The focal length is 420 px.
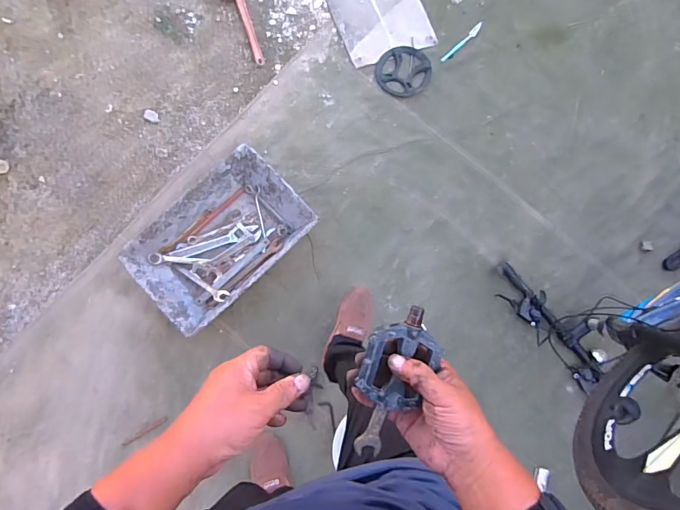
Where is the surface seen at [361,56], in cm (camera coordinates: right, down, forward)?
(7.0, -64.6, 137.8)

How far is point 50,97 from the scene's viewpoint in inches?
51.21

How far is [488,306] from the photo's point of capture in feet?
4.19

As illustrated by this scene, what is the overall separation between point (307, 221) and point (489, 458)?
91.3cm

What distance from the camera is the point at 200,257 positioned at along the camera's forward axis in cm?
124.7

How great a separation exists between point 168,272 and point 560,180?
1.26 metres

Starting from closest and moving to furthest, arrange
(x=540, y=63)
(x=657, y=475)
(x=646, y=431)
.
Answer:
(x=657, y=475) → (x=646, y=431) → (x=540, y=63)

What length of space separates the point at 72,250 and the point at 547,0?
173.9 centimetres

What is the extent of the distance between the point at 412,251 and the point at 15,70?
1332mm

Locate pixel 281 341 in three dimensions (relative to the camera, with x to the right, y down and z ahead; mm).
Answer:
(-167, 247, 1210)

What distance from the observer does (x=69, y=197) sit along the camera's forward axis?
1282mm

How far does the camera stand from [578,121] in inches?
55.82

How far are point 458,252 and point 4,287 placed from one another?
1351mm

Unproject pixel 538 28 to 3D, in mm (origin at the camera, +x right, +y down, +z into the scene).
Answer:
(673, -769, 1440)

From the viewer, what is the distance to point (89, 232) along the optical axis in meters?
1.28

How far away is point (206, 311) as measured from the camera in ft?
4.00

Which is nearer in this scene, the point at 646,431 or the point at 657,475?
the point at 657,475

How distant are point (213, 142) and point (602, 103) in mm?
1300

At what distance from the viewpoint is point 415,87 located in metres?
1.37

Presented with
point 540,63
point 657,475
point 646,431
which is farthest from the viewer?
point 540,63

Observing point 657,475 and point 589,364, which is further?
point 589,364

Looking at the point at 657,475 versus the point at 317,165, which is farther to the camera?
the point at 317,165

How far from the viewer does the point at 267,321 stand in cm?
123.0
